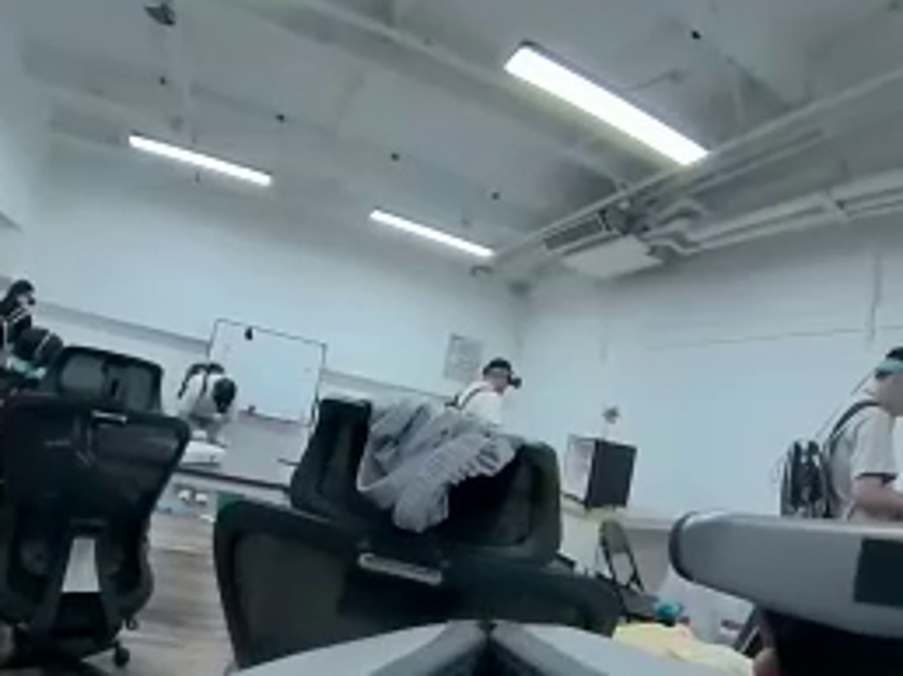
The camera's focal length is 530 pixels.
the grey garment located at (425, 450) depth (from camera) ... 0.49 metres
the grey garment located at (425, 450) real width ... 0.12 metres
